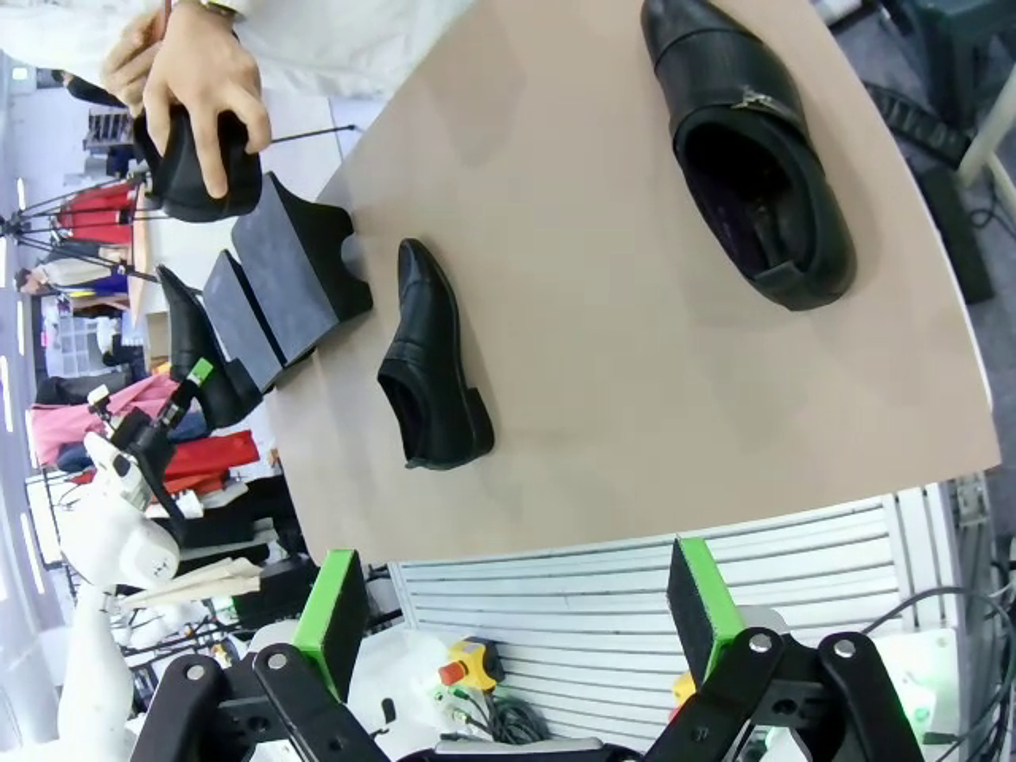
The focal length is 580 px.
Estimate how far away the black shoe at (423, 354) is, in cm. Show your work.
Actual size ≈ 9.1 cm
Edges: (381, 367), (459, 345)
Apparent size = √((459 − 381)² + (367 − 345)²) = 81 px
Distance from the camera = focal length × actual size ÷ apparent size = 580 × 9.1 ÷ 81 = 65.2 cm
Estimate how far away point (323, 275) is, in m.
0.751
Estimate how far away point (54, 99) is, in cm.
515.8
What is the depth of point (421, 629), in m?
1.142
